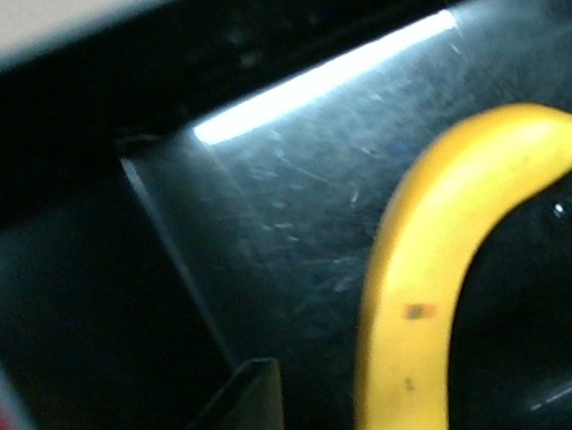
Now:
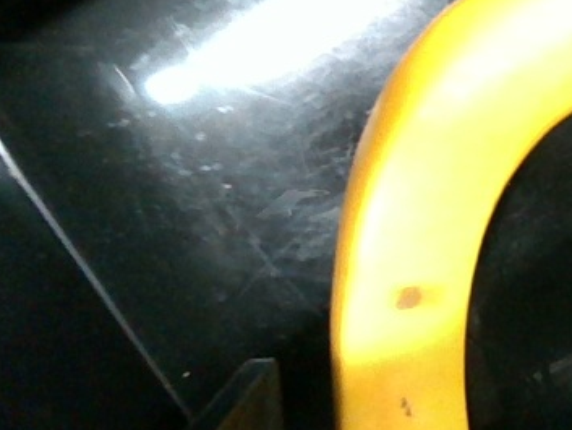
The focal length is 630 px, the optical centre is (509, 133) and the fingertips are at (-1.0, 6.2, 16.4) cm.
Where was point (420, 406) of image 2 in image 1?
[418, 386]
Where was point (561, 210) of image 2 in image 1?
[515, 265]
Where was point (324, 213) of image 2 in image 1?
[356, 260]
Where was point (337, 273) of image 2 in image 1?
[369, 296]
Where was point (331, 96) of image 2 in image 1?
[367, 182]
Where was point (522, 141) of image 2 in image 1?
[491, 218]
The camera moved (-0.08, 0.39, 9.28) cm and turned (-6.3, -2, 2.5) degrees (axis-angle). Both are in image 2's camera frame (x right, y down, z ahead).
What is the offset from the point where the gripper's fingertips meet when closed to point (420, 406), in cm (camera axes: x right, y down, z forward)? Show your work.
In image 1: (418, 386)
Lens distortion: small
Corrected for the turn = (418, 386) rotated by (6.3, 2, -2.5) degrees = (452, 311)
Shift in y = 311 - 406 = -95 px
Pixels from centre = 311 - 133 = 178 px
Depth = (focal length * move down - pixels from centre * move ahead) / shift = (630 * 0.39 - 178 * 9.28) / (-95) = (245.7 - 1651.84) / (-95) = -1406.14 / (-95) = 14.8 cm
Right of the camera = (x - centre x) * depth / focal length = (420 - 509) * 14.8 / 630 = -2.1 cm
Down from the camera = (y - centre y) * depth / focal length = (406 - 133) * 14.8 / 630 = 6.4 cm
From the fingertips = (right, down, depth) - fingertips = (-2.1, 6.4, 14.8) - (-1.0, 6.2, 16.4) = (-1.1, 0.2, -1.6) cm
If I closed now, would that point be between the fingertips? yes
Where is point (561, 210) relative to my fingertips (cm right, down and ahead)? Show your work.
In image 1: (515, 265)
Lens distortion: small
Corrected for the turn = (515, 265) rotated by (6.3, 2, -2.5) degrees = (541, 193)
Shift in x = 541 - 561 = -20 px
Pixels from centre = 541 - 509 = 32 px
Depth = (focal length * move right - pixels from centre * move ahead) / shift = (630 * (-0.08) - 32 * 9.28) / (-20) = (-50.4 - 296.96) / (-20) = -347.36 / (-20) = 17.4 cm
Right of the camera = (x - centre x) * depth / focal length = (561 - 509) * 17.4 / 630 = 1.4 cm
Down from the camera = (y - centre y) * depth / focal length = (210 - 133) * 17.4 / 630 = 2.1 cm
From the fingertips = (right, down, depth) - fingertips = (1.4, 2.1, 17.4) - (-1.0, 6.2, 16.4) = (2.4, -4.1, 1.0) cm
If I closed now, would that point be between the fingertips? no
